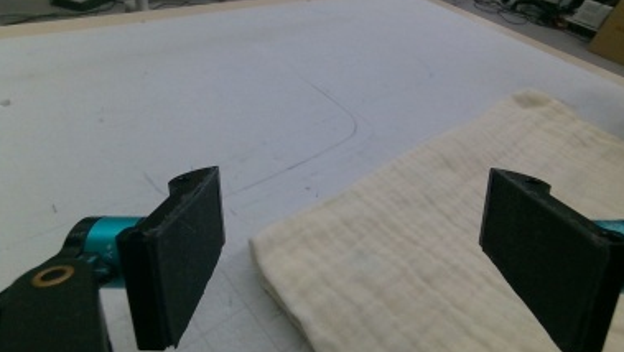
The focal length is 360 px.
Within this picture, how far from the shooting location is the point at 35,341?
49 millimetres

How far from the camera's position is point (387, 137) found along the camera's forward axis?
0.247 m

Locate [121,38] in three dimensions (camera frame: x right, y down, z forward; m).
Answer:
(-0.161, -0.116, 0.298)

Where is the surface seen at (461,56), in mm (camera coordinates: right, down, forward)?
(162, -129, 380)

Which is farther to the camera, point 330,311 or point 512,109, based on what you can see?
point 512,109

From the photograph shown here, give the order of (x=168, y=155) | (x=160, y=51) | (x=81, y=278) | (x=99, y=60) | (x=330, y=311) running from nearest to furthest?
(x=81, y=278) → (x=330, y=311) → (x=168, y=155) → (x=99, y=60) → (x=160, y=51)

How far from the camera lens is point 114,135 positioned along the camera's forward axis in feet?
0.685

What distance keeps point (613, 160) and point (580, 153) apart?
26 mm

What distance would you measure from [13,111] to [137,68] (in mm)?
83

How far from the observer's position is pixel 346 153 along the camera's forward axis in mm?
227

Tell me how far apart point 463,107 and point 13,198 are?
0.304 m

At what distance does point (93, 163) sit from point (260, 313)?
12.3cm

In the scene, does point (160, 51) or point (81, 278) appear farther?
point (160, 51)

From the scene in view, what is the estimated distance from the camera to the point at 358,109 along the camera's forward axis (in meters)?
0.267

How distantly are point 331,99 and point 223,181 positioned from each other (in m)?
0.118

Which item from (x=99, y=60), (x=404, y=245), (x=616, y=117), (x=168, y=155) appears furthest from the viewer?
(x=616, y=117)

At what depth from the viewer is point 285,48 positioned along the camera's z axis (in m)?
0.327

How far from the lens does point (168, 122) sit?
0.736 ft

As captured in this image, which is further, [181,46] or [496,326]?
[181,46]

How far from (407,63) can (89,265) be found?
33.3 cm

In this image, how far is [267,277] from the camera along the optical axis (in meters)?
0.151

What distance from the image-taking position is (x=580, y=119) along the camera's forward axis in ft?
0.965

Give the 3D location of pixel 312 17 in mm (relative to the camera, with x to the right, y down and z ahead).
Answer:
(0, -179, 396)
